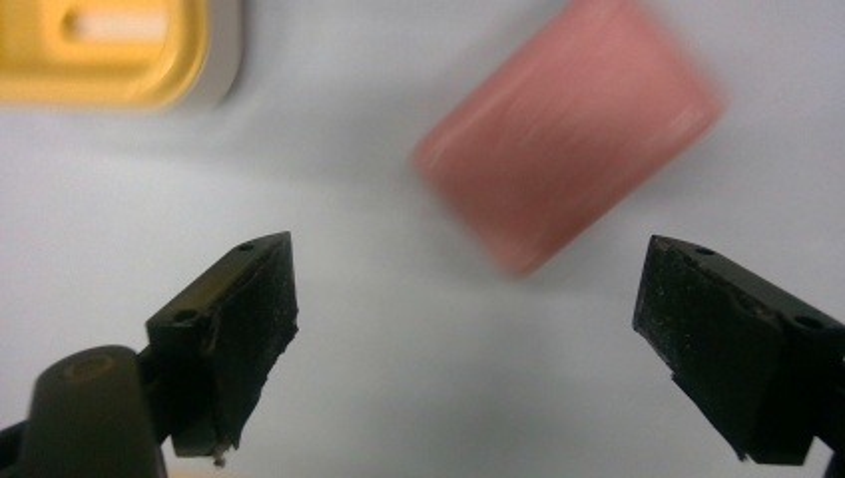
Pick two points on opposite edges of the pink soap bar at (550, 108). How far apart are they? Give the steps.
Real size ≈ 4.9 cm
Edge pixels: (509, 60), (625, 194)
Size in the image = √((625 - 509)² + (194 - 60)²) = 177 px
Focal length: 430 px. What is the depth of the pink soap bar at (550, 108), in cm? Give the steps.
Depth = focal length × real size / size in the image = 430 × 4.9 / 177 = 11.9 cm
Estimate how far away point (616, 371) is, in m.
0.155
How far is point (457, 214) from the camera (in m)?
0.128
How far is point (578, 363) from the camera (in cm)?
15.6
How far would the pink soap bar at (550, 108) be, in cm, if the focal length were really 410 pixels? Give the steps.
Depth = focal length × real size / size in the image = 410 × 4.9 / 177 = 11.4 cm
